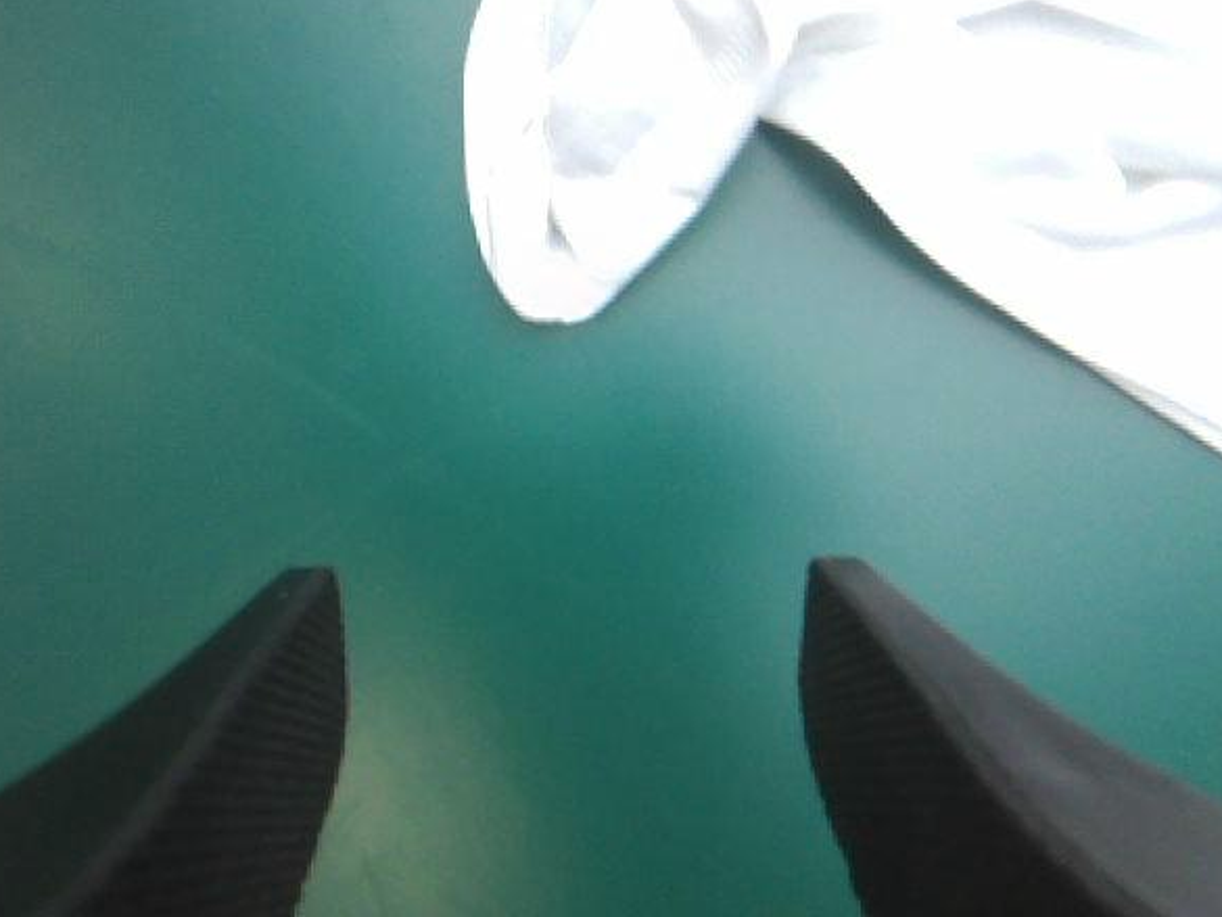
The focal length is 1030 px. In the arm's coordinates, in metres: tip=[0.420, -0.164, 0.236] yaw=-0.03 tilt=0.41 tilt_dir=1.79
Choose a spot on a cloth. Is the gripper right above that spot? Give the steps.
Cloth: at (1020, 80)
Spot straight below the gripper: (633, 499)
Gap right in the picture ~ 0.095 m
Gap up in the picture ~ 0.098 m
Picture right, in the arm's axes = (cos(yaw), sin(yaw)) = (cos(-0.03), sin(-0.03)) = (1.000, -0.030)
Picture up, in the arm's axes = (-sin(yaw), cos(yaw)) = (0.030, 1.000)
Move = gap right * picture right + gap up * picture up = 0.095 * (1.000, -0.030) + 0.098 * (0.030, 1.000) = (0.098, 0.095) m
New position = tip + move = (0.420, -0.164) + (0.098, 0.095) = (0.518, -0.069) m
Distance to move = sqrt(0.098**2 + 0.095**2) = 0.136 m
Lined up (within 0.02 m)? 0.136 >= 0.02, so no
